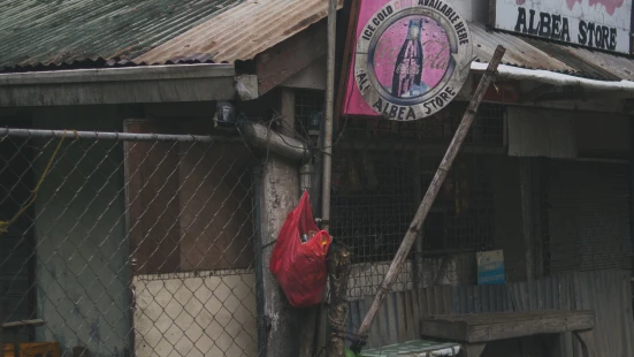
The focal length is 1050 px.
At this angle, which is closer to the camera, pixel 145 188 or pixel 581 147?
pixel 145 188

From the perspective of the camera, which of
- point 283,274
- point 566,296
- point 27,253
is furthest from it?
point 566,296

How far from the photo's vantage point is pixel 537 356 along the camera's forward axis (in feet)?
29.8

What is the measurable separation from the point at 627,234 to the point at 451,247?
305 centimetres

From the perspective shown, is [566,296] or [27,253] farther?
[566,296]

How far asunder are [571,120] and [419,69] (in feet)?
9.66

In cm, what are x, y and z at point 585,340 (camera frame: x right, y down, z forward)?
(239, 144, 921)

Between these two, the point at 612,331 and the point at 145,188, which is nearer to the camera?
the point at 145,188

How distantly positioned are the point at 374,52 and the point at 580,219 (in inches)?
170

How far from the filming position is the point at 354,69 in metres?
6.42

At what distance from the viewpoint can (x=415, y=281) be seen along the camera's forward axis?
8.10 metres

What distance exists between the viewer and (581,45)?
9.13 meters

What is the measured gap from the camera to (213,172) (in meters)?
6.46

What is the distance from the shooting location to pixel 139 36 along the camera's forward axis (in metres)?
6.87

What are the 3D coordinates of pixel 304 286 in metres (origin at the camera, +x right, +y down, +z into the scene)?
(-0.07, 0.64, 6.26)

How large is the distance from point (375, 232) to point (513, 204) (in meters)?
1.89

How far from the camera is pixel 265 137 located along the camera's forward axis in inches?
246

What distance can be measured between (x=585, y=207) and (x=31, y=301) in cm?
532

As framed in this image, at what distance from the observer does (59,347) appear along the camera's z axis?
22.5 ft

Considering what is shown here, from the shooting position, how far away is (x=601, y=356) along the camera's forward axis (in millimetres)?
9753

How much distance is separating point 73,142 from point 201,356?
5.42 feet

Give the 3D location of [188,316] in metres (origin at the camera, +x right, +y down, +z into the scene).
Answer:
(-0.77, 0.82, 6.31)

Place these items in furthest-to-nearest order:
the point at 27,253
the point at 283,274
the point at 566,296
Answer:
1. the point at 566,296
2. the point at 27,253
3. the point at 283,274
